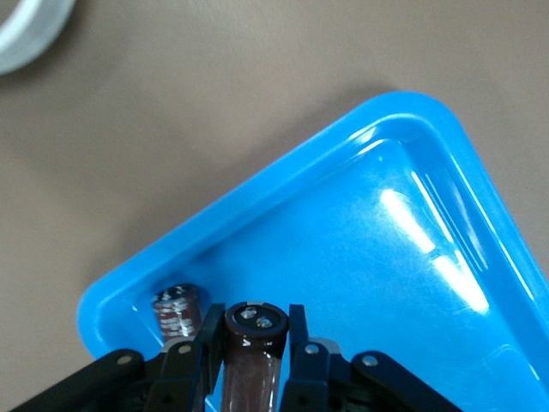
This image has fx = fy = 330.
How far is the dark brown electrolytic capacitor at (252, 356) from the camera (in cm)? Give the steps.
Real span ≈ 2.3 cm
Opposite edges: (226, 356), (281, 358)
Span in the image = sqrt((281 - 226)^2 + (358 - 356)^2) = 55 px
Depth = focal length * real span / span in the image = 330 * 2.3 / 55 = 13.8 cm
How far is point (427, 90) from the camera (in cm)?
19.6
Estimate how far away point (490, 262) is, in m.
0.198
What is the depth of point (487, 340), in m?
0.225
